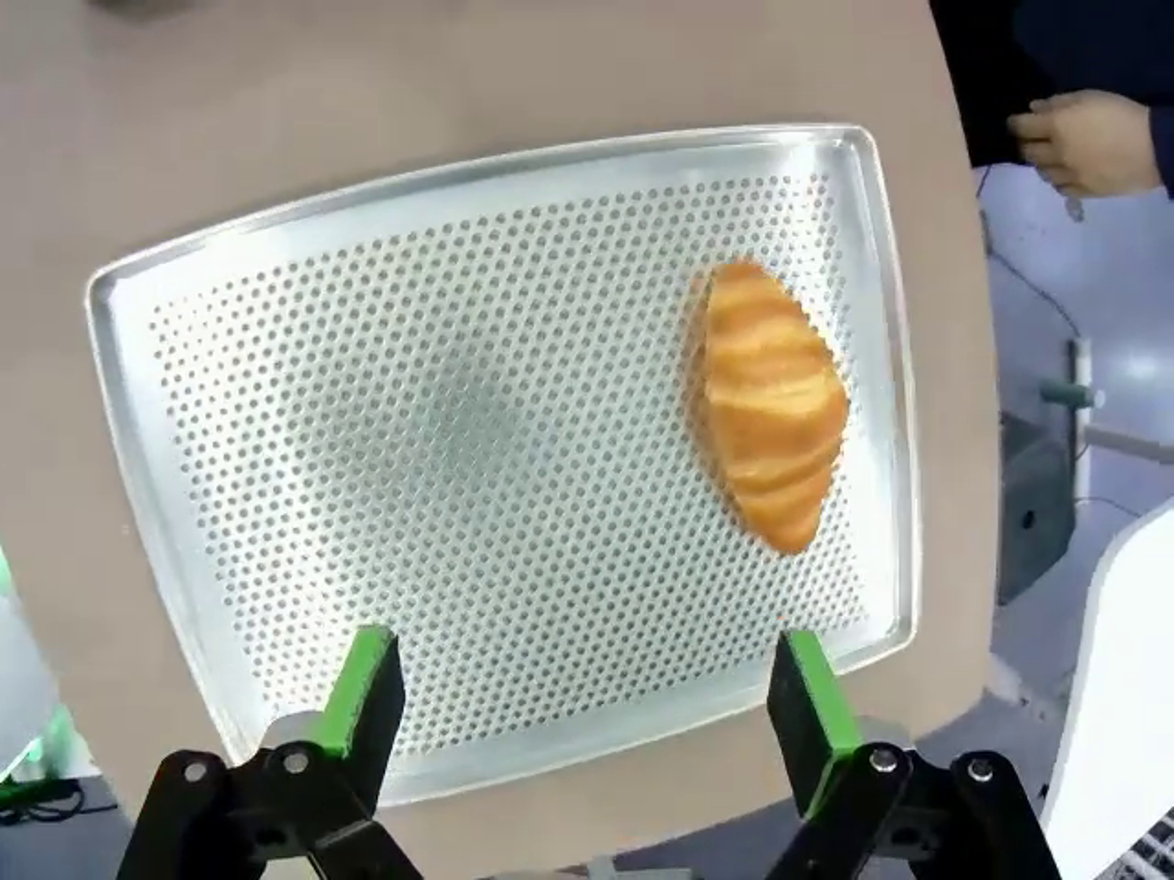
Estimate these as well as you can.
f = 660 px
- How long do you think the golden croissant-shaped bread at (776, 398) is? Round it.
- 5 inches or so.
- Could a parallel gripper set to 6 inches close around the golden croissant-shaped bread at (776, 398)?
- yes
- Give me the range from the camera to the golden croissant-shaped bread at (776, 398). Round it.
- Close to 11 inches.
